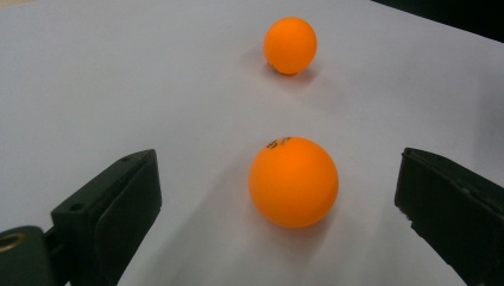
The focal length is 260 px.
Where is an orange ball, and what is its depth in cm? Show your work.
Position in the image: (293, 175)
Edge pixels: (293, 137), (293, 227)
Size in the image = 227 - 137 = 90 px
Actual size ≈ 3.8 cm
Depth = focal length · actual size / size in the image = 260 · 3.8 / 90 = 11.0 cm
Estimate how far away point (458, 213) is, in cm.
6.2
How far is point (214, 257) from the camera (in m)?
0.113
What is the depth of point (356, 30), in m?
0.268
